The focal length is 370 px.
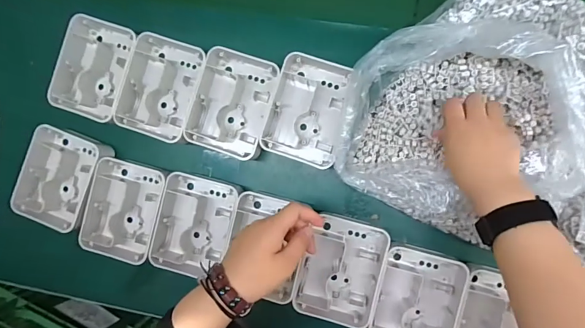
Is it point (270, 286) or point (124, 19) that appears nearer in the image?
point (270, 286)

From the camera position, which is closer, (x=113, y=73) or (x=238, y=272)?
(x=238, y=272)

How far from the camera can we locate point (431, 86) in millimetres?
459

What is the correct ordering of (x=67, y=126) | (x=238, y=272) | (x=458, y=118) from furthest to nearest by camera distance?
(x=67, y=126)
(x=458, y=118)
(x=238, y=272)

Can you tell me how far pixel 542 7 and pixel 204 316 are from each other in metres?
0.476

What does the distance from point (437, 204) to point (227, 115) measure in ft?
0.947

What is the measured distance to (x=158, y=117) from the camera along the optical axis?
19.71 inches

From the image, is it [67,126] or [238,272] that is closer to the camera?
[238,272]

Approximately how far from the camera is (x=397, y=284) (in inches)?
18.52

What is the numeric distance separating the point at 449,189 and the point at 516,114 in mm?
122

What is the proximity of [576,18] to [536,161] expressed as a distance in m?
0.156

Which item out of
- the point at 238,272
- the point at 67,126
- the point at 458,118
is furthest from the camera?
the point at 67,126

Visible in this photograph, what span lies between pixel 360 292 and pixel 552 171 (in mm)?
261

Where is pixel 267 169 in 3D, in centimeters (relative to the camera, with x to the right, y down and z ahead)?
(-3.4, 0.8, 50.2)

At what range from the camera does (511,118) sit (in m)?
0.425

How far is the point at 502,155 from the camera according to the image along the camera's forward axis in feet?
1.196

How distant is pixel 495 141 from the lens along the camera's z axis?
1.225 feet

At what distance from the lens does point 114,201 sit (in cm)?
52.5

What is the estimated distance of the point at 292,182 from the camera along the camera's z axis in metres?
0.504

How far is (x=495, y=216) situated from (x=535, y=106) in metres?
0.163

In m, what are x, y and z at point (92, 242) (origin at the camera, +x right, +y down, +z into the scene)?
(-0.268, 0.105, 0.491)

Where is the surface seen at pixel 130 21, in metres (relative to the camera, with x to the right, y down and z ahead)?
(-0.266, -0.233, 0.609)

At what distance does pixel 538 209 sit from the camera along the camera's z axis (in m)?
0.335
